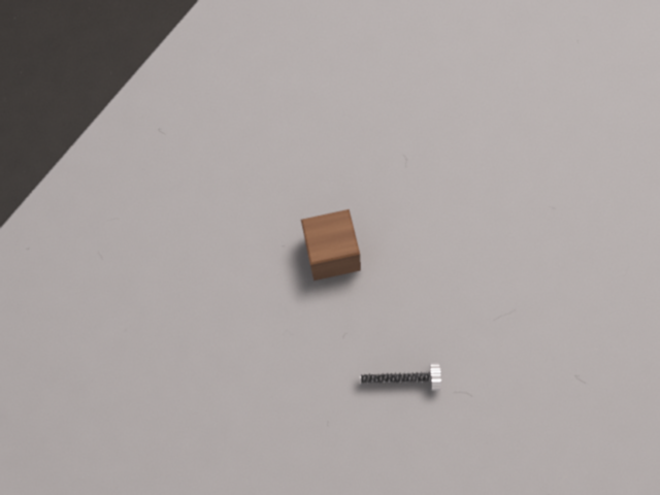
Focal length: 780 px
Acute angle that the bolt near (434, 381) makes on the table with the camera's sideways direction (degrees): 1 degree
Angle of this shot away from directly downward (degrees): 22 degrees
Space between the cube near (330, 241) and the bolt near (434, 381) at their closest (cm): 6 centimeters
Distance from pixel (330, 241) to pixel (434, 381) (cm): 9 centimeters
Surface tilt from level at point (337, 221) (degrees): 0 degrees
